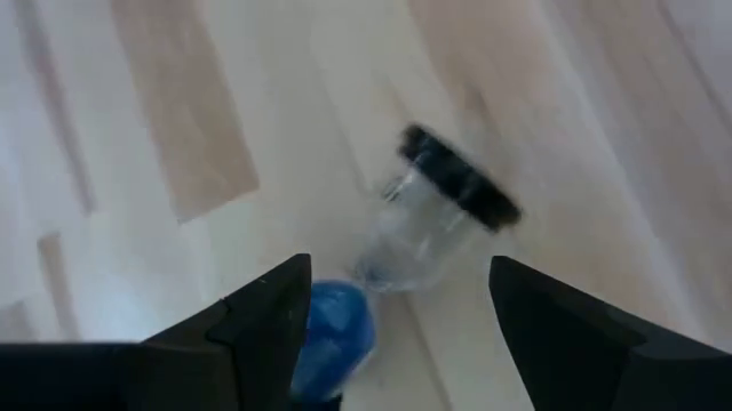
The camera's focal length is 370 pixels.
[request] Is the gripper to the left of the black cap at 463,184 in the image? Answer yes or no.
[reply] yes
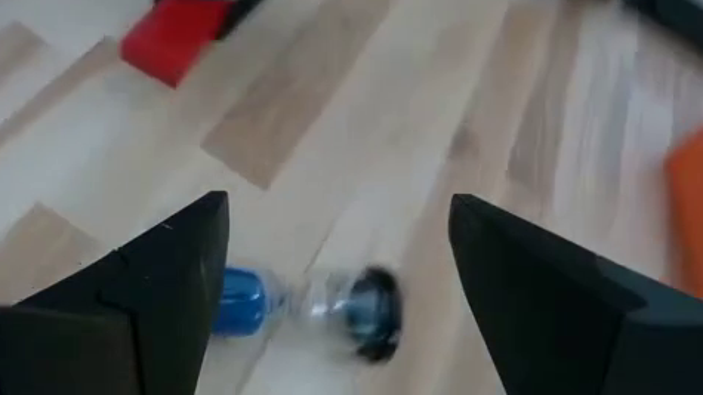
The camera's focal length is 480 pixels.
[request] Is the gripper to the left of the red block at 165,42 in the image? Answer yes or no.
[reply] no
